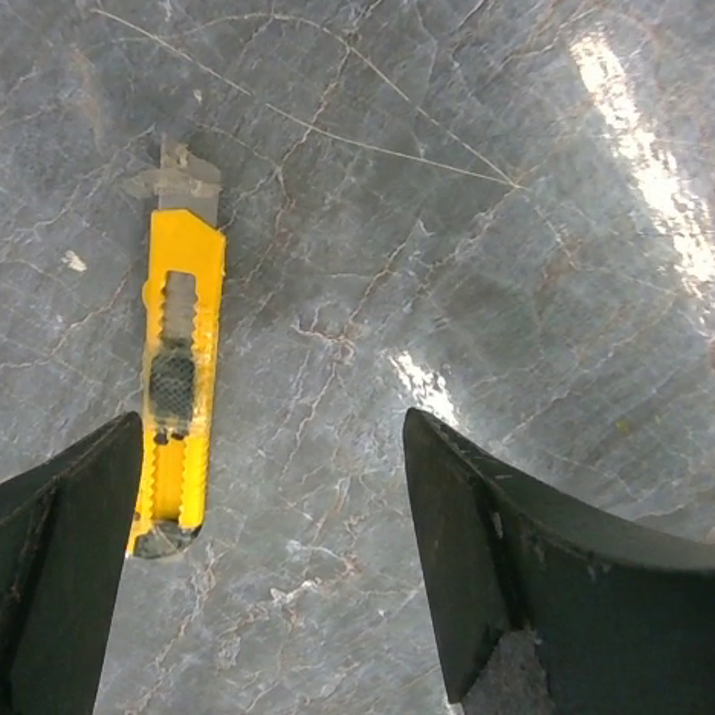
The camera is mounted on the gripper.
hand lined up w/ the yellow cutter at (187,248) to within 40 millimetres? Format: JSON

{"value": true}

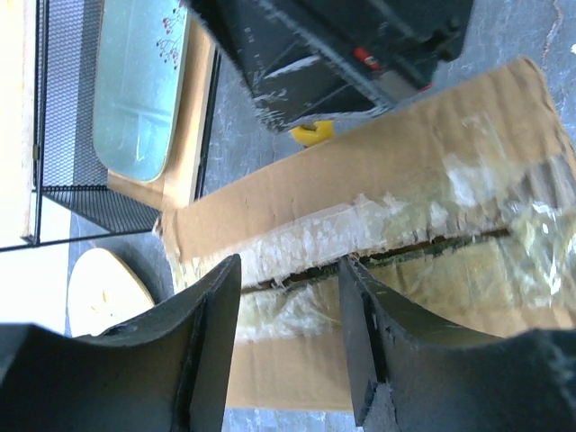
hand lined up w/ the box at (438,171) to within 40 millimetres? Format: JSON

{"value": false}

